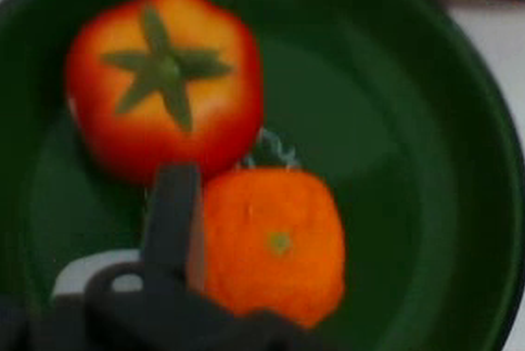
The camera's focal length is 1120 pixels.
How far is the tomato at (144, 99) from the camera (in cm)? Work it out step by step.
Actual span ≈ 6.8 cm
Opposite edges: (79, 130), (256, 48)
Span in the image = sqrt((256 - 79)^2 + (130 - 48)^2) = 195 px
Depth = focal length * actual span / span in the image = 1120 * 6.8 / 195 = 39.1 cm
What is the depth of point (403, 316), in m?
0.415
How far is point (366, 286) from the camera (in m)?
0.421
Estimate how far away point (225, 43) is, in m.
0.394
